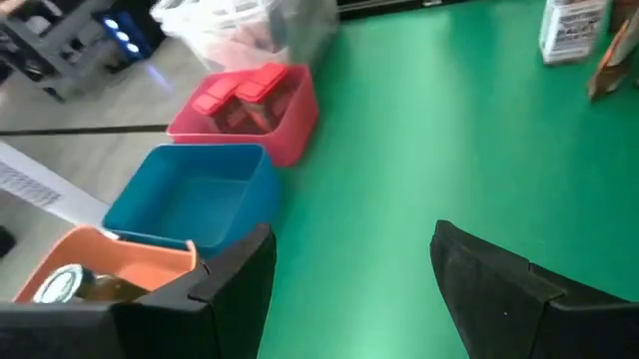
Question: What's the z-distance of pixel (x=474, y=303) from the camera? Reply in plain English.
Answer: Pixel (x=474, y=303) has a depth from the camera of 79 millimetres.

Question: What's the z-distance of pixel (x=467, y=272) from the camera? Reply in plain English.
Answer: Pixel (x=467, y=272) has a depth from the camera of 82 millimetres.

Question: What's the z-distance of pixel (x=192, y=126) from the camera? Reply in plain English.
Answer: Pixel (x=192, y=126) has a depth from the camera of 463 millimetres.

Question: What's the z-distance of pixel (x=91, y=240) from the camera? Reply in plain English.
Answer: Pixel (x=91, y=240) has a depth from the camera of 365 millimetres.

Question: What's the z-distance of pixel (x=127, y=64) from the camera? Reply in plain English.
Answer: Pixel (x=127, y=64) has a depth from the camera of 3360 millimetres.

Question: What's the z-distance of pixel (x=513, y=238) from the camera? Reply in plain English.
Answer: Pixel (x=513, y=238) has a depth from the camera of 286 millimetres.

